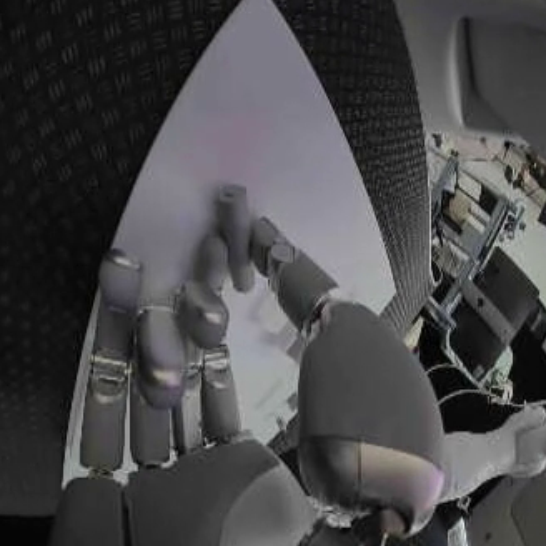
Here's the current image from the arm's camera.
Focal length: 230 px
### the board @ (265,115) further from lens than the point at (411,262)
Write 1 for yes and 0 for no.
0

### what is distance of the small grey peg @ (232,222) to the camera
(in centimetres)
roughly 11.3 cm

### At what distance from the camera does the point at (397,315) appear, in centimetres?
roughly 46.4 cm

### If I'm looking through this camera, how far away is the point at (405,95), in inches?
roughly 6.0 in

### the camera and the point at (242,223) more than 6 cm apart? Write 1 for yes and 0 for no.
1

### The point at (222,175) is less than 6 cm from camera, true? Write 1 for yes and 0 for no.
0

